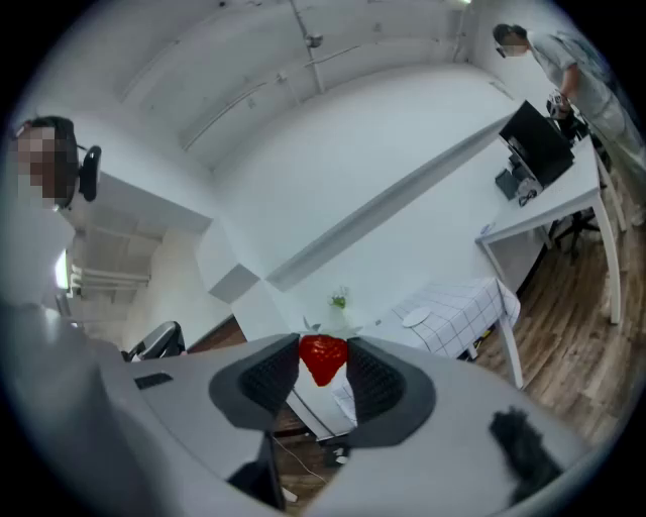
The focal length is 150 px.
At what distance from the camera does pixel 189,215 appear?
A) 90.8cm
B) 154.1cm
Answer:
A
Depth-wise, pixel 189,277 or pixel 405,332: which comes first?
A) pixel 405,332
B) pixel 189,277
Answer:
A
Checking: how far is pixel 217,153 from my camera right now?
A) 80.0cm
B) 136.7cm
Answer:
B
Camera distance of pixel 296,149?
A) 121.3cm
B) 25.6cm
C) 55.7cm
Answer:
A
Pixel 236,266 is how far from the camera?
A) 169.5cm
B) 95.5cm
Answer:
B
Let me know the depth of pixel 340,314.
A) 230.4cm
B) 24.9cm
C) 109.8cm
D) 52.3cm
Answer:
C
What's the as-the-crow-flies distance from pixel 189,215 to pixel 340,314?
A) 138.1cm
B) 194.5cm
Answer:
A
